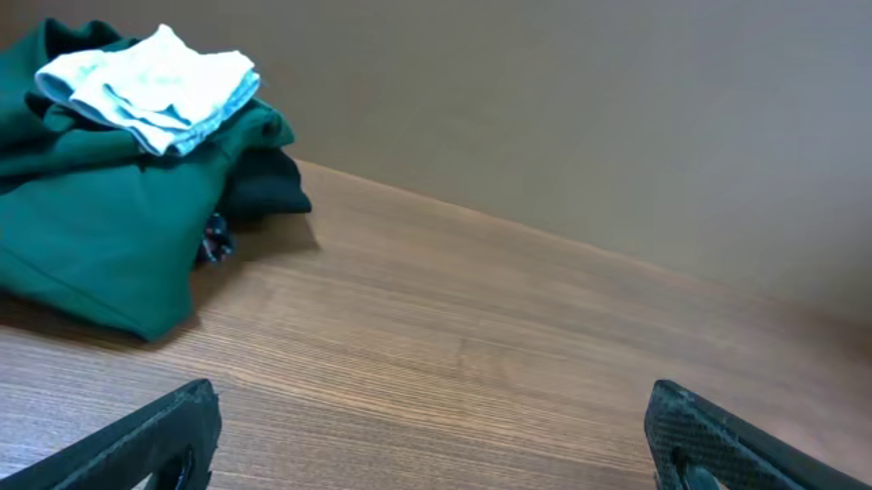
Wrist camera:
Determine if the dark green garment at (101, 219) is positioned left of the end effector. Yes or no? yes
What's the distance to the dark green garment at (101, 219) from the camera position? approximately 27.9 cm
